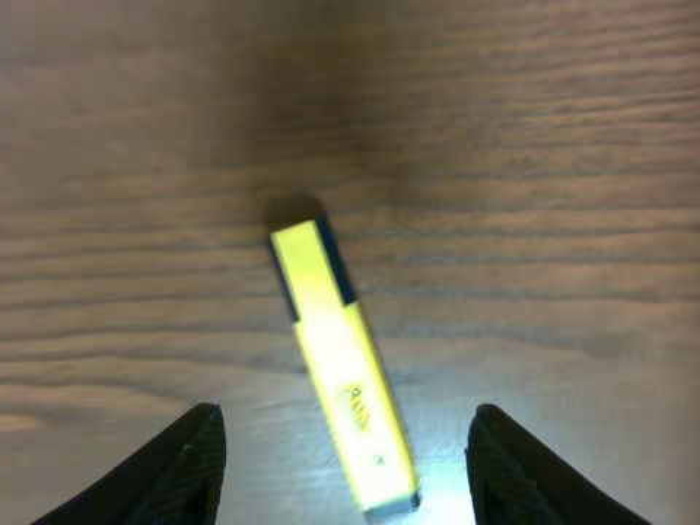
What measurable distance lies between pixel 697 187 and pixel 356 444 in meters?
0.16

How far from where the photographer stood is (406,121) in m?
0.18

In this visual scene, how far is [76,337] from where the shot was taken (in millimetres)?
187

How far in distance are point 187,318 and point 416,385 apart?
0.09m

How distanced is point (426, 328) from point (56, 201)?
6.04 inches

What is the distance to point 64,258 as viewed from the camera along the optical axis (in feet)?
0.61

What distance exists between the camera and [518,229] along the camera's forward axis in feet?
0.59

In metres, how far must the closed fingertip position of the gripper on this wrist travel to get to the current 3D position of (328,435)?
0.10

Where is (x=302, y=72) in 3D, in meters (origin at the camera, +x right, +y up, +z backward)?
(-0.018, 0.071, -0.177)

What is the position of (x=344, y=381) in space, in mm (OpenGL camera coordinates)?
(-2, -43, -171)

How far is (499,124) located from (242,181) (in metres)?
0.10

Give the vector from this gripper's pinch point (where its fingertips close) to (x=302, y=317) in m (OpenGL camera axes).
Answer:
(-0.014, 0.014, -0.073)

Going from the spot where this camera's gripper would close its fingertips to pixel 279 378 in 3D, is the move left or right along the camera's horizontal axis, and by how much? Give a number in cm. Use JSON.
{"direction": "left", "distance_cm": 2.5}

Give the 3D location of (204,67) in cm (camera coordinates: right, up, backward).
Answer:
(-5.5, 7.4, -17.8)

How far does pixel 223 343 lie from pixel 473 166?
0.12 m

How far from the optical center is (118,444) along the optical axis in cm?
19.0

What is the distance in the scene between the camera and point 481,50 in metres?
0.17

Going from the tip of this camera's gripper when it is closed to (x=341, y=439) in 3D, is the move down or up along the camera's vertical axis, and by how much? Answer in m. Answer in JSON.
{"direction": "down", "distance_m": 0.031}

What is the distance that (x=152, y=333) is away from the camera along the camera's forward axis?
0.19 meters

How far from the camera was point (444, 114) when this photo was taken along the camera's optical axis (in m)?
0.18

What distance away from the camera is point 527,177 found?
178 mm

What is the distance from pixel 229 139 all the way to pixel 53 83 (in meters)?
0.07
